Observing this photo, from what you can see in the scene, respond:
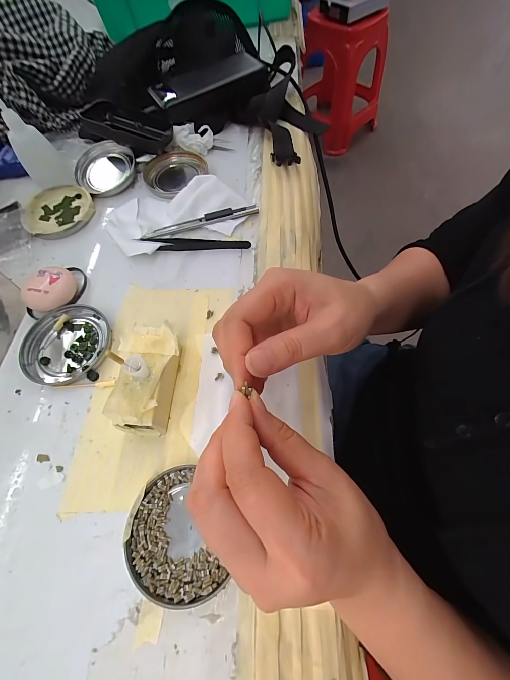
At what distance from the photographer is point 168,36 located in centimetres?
44.3

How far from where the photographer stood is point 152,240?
1.056 feet

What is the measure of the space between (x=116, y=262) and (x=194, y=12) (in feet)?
1.213

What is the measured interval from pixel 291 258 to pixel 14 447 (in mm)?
296

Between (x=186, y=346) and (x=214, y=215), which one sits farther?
(x=214, y=215)

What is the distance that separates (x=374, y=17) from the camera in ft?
4.268

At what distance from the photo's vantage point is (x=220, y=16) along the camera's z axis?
1.364 feet

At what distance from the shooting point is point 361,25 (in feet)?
4.150

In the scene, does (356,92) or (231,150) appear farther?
(356,92)

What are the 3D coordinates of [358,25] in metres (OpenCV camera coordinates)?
(0.440, -1.342, 1.258)

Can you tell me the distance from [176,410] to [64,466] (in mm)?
95

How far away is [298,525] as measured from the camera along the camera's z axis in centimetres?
11.8

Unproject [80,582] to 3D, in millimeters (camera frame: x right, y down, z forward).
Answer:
(-116, 162, 197)

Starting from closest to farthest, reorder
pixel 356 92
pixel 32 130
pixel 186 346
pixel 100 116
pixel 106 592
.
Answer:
pixel 106 592, pixel 186 346, pixel 32 130, pixel 100 116, pixel 356 92

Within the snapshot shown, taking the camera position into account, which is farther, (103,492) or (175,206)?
(175,206)

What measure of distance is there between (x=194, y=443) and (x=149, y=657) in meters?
0.125

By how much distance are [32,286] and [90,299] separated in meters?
0.049

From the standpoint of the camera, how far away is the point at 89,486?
0.730 ft

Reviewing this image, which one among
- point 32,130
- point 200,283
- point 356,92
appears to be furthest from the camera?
point 356,92

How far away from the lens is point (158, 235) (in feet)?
1.067

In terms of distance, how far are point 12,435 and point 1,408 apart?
2.9 centimetres

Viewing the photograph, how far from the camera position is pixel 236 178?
361 millimetres

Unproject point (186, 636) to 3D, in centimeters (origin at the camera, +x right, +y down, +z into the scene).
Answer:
(-4.3, 18.4, 18.3)
